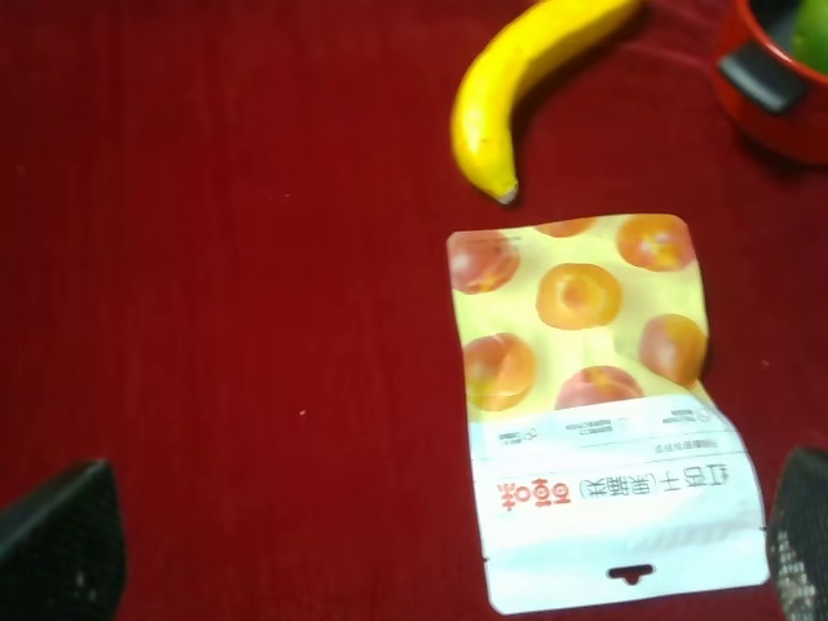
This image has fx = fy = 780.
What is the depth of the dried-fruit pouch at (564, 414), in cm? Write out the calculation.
Real size ≈ 12.2 cm
Edges: (469, 425), (707, 398)
Size in the image = √((707 - 469)² + (425 - 398)²) = 240 px
Distance = focal length · real size / size in the image = 780 · 12.2 / 240 = 39.6 cm
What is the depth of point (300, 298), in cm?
44.1
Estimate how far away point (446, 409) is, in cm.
41.2
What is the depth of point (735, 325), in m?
0.43
